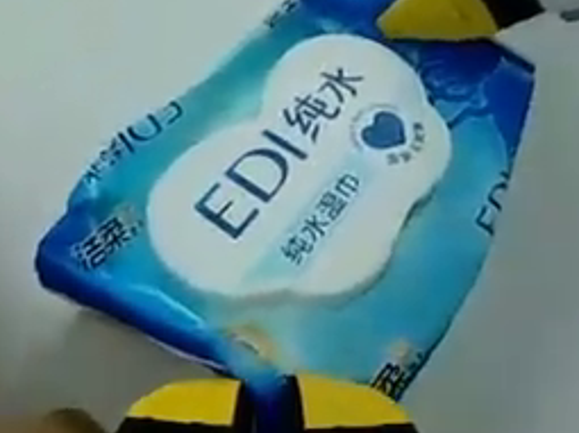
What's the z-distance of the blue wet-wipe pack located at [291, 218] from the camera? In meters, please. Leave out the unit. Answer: 0.141
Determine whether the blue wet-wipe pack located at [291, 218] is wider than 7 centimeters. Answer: Yep
